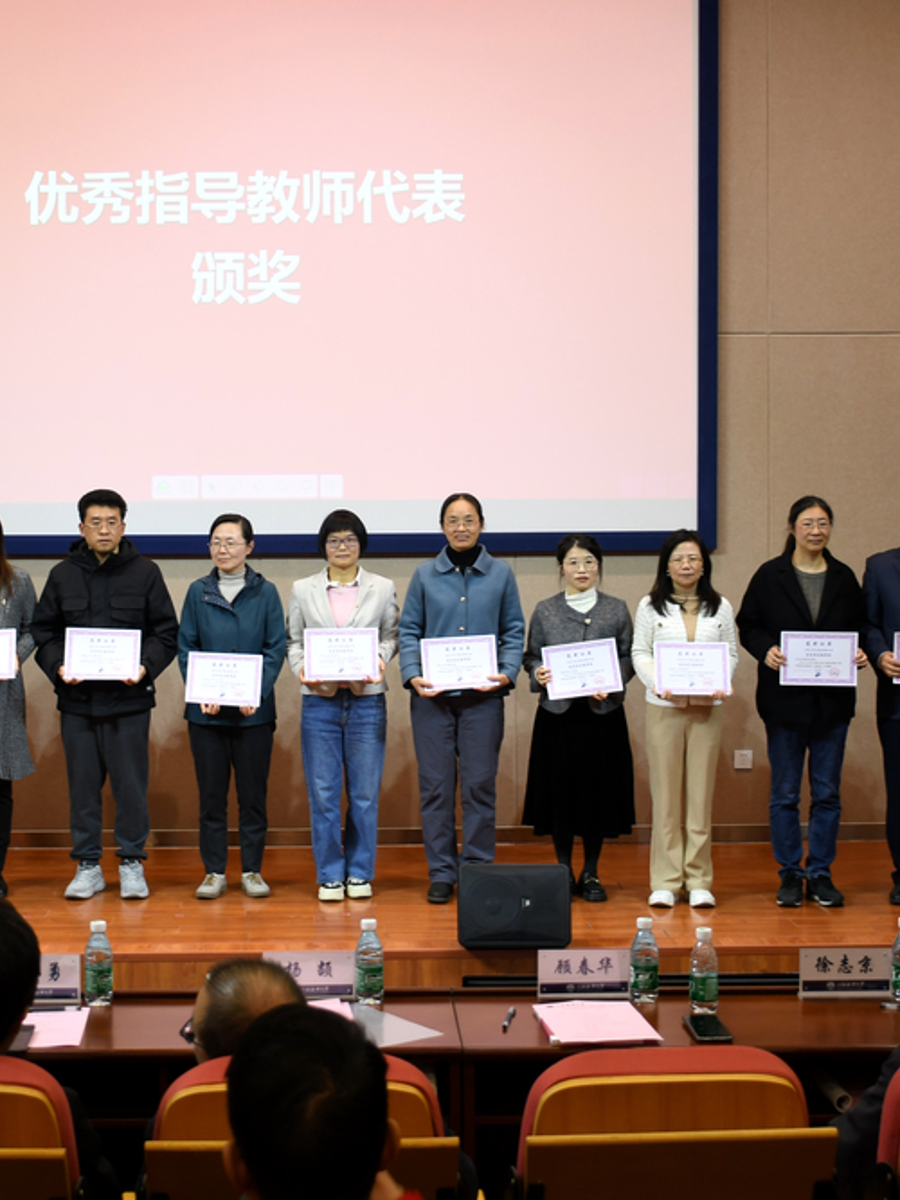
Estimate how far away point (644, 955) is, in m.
3.699
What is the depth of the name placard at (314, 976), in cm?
366.0
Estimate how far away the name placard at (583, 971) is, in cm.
364.0
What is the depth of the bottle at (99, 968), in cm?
360.0
